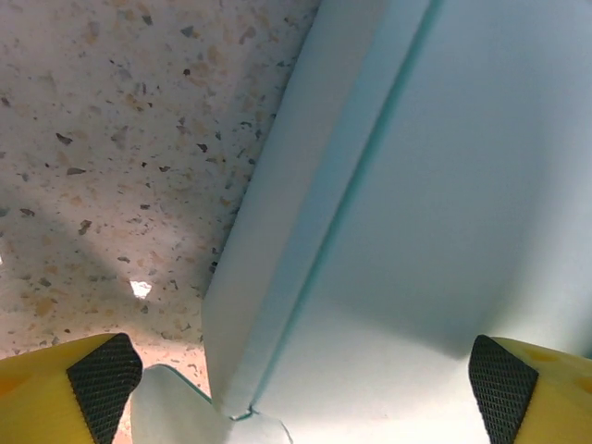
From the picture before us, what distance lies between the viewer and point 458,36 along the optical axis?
63mm

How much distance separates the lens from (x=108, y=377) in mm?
82

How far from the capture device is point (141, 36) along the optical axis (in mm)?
79

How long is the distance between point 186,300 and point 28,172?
52 mm

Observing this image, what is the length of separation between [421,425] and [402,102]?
0.292 feet

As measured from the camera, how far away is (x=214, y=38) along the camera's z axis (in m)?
0.084

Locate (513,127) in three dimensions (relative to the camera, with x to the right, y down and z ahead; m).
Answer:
(0.045, -0.020, 0.074)

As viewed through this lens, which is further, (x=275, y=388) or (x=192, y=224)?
(x=192, y=224)

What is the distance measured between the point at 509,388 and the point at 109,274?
3.94 inches

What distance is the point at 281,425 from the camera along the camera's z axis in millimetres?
83

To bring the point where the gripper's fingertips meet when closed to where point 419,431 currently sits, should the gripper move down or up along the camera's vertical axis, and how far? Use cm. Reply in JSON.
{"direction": "down", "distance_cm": 2.6}

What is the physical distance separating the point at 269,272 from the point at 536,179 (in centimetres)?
6.5

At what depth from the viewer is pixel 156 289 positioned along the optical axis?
0.102 m

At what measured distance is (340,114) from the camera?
0.063 meters

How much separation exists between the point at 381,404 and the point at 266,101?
0.084 m

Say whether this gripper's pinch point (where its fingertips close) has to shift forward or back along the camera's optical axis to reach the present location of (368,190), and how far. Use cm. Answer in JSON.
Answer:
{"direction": "back", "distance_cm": 2.5}

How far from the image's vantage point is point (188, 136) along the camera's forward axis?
90 millimetres

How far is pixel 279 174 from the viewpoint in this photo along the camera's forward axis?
8.1 cm

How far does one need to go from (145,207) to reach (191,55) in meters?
0.039

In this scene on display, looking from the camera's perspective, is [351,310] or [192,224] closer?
[351,310]

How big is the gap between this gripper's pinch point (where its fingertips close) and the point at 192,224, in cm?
4.5

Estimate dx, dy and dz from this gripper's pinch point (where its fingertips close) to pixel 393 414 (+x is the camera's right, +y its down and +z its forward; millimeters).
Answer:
(25, 17, 2)

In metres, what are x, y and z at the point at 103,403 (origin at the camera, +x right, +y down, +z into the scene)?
(-0.043, 0.041, 0.080)

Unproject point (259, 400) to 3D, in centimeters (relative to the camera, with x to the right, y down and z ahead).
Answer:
(-0.8, 3.9, 7.8)
